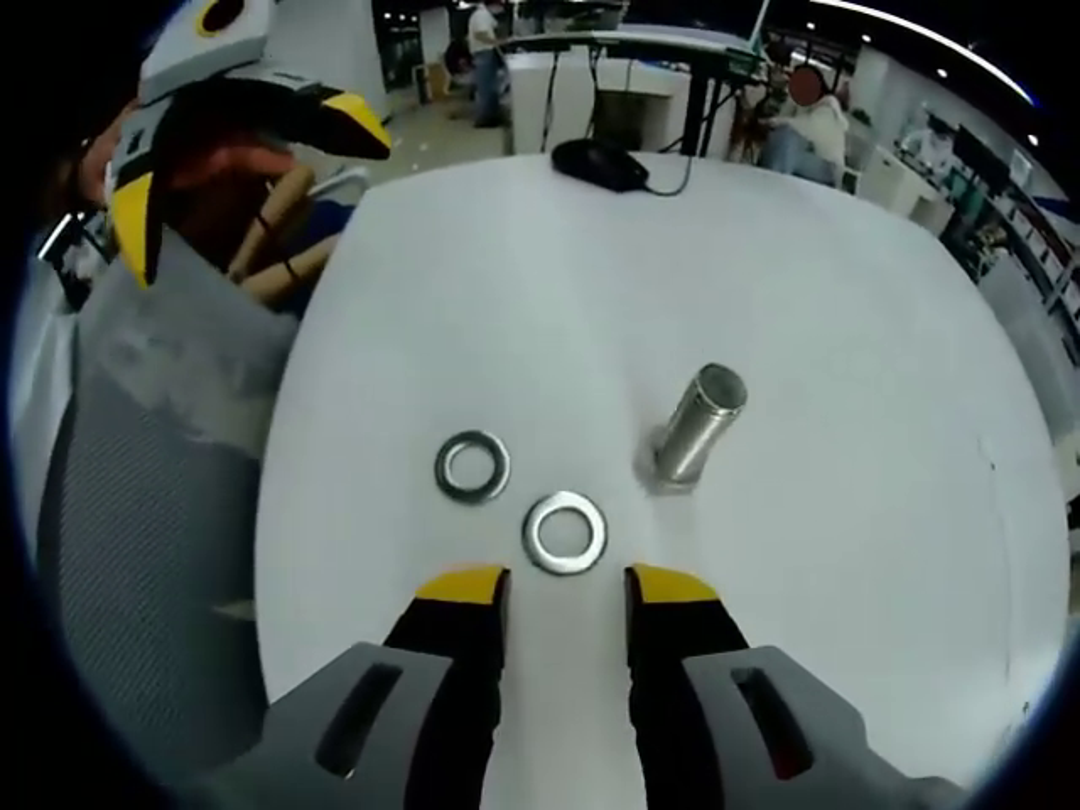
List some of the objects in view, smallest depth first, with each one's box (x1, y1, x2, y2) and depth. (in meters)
- metal washer: [523, 491, 608, 575]; 0.153 m
- metal washer: [435, 430, 510, 505]; 0.168 m
- black computer mouse: [552, 138, 650, 192]; 0.289 m

